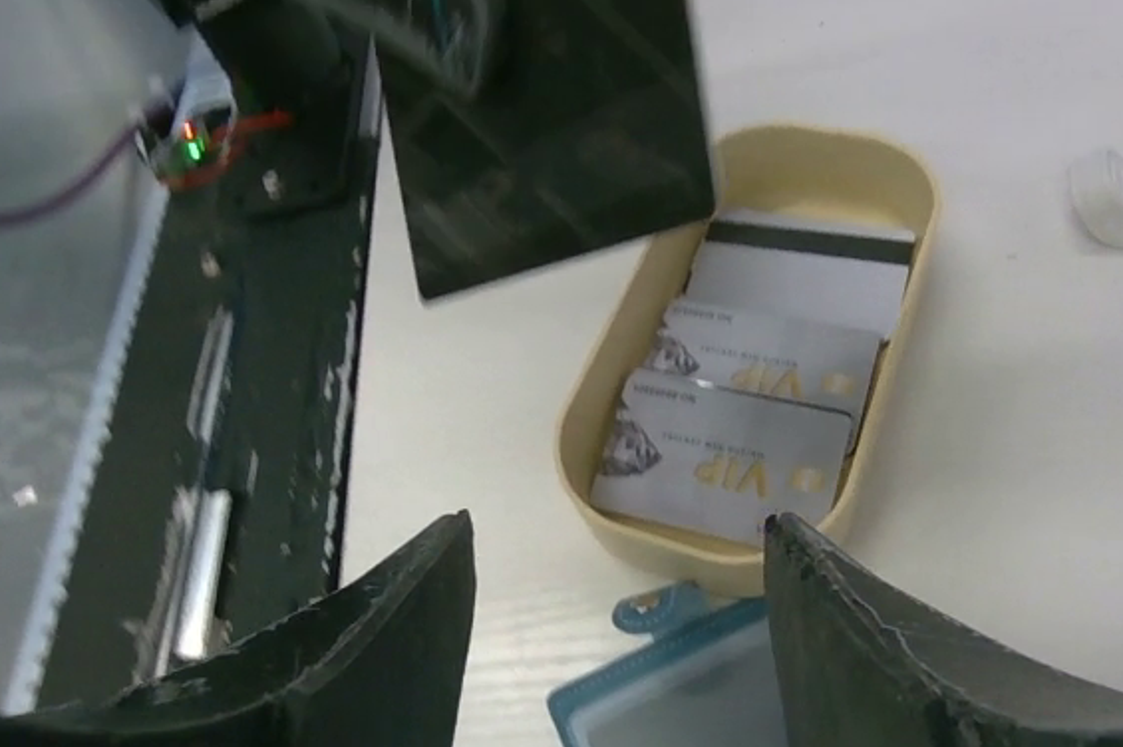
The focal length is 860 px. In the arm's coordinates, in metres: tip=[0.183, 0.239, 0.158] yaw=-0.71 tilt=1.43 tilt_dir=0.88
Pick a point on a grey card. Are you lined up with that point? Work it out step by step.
Grey card: pixel (720, 457)
Spot straight below the gripper: (689, 716)
Gap right in the image ~ 0.015 m
Gap up in the image ~ 0.089 m
Image right, in the arm's axes = (cos(yaw), sin(yaw)) = (cos(-0.71), sin(-0.71)) = (0.758, -0.652)
Image up, in the arm's axes = (-sin(yaw), cos(yaw)) = (0.652, 0.758)
Move = gap right * image right + gap up * image up = 0.015 * (0.758, -0.652) + 0.089 * (0.652, 0.758) = (0.069, 0.058) m
New position = tip + move = (0.183, 0.239) + (0.069, 0.058) = (0.252, 0.297) m
Length of the move = sqrt(0.069**2 + 0.058**2) = 0.090 m
Lined up (within 0.02 m)? 0.090 >= 0.02, so no
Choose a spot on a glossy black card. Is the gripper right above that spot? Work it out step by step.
Glossy black card: pixel (551, 169)
Spot straight below the gripper: (689, 716)
Gap right in the image ~ -0.004 m
Gap up in the image ~ 0.045 m
Image right, in the arm's axes = (cos(yaw), sin(yaw)) = (cos(-0.71), sin(-0.71)) = (0.758, -0.652)
Image up, in the arm's axes = (-sin(yaw), cos(yaw)) = (0.652, 0.758)
Move = gap right * image right + gap up * image up = -0.004 * (0.758, -0.652) + 0.045 * (0.652, 0.758) = (0.026, 0.037) m
New position = tip + move = (0.183, 0.239) + (0.026, 0.037) = (0.209, 0.276) m
Length of the move = sqrt(0.026**2 + 0.037**2) = 0.045 m
Lined up (within 0.02 m)? 0.045 >= 0.02, so no
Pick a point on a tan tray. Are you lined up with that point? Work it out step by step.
Tan tray: pixel (807, 171)
Spot straight below the gripper: (689, 716)
Gap right in the image ~ 0.058 m
Gap up in the image ~ 0.213 m
Image right, in the arm's axes = (cos(yaw), sin(yaw)) = (cos(-0.71), sin(-0.71)) = (0.758, -0.652)
Image up, in the arm's axes = (-sin(yaw), cos(yaw)) = (0.652, 0.758)
Move = gap right * image right + gap up * image up = 0.058 * (0.758, -0.652) + 0.213 * (0.652, 0.758) = (0.183, 0.124) m
New position = tip + move = (0.183, 0.239) + (0.183, 0.124) = (0.366, 0.363) m
Length of the move = sqrt(0.183**2 + 0.124**2) = 0.221 m
Lined up (within 0.02 m)? 0.221 >= 0.02, so no
